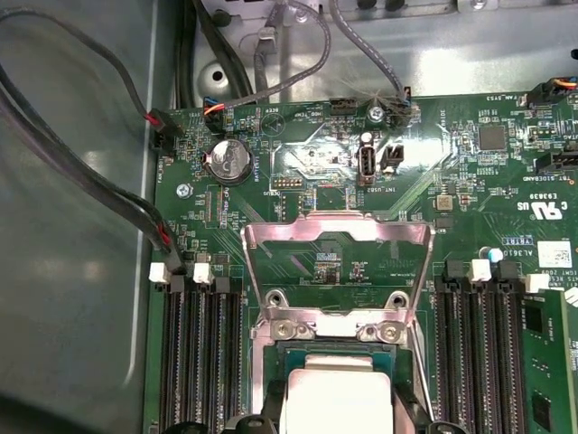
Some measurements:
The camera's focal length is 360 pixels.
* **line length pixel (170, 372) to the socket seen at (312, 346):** 6.8 centimetres
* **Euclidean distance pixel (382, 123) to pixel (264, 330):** 11.2 centimetres
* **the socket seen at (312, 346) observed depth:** 15.5 centimetres
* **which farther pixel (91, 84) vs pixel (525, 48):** pixel (525, 48)
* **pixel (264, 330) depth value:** 16.2 centimetres
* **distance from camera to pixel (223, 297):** 16.6 centimetres
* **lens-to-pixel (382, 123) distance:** 17.0 centimetres
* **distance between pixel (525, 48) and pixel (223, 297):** 19.5 centimetres
